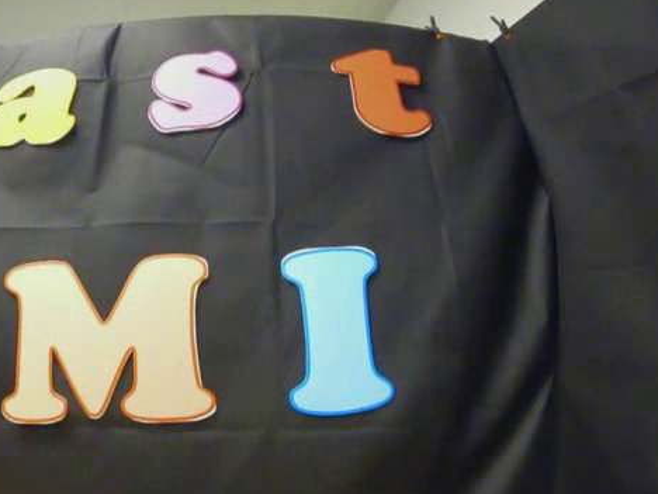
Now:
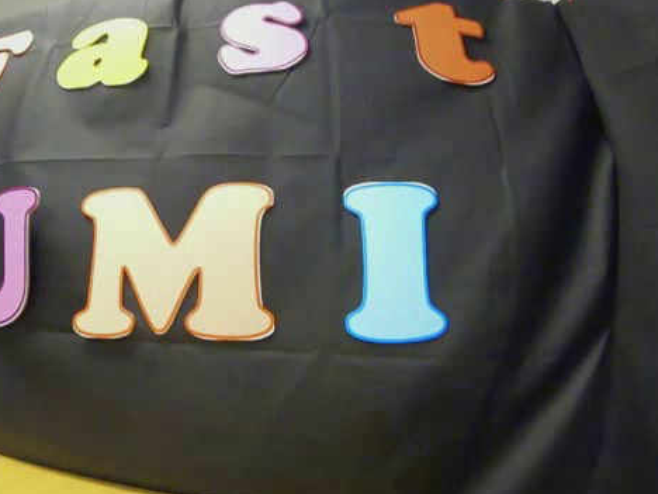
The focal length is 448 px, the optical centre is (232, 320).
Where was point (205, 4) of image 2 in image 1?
[137, 54]
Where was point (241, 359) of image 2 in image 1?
[182, 440]
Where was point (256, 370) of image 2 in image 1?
[199, 451]
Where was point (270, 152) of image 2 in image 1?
[203, 219]
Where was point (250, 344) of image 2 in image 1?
[191, 425]
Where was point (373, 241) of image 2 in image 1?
[313, 311]
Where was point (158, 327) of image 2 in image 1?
[92, 411]
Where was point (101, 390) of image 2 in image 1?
[39, 474]
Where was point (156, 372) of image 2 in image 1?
[95, 456]
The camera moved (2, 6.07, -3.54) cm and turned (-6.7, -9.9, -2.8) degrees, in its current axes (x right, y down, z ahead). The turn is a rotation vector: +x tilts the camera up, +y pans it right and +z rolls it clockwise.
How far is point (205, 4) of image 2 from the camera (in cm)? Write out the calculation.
In image 1: (137, 54)
Lens distortion: too large to triangulate
Estimated depth: about 80.9 cm
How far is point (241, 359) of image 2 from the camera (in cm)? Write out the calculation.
In image 1: (182, 440)
Lens distortion: too large to triangulate
Estimated depth: about 75.5 cm
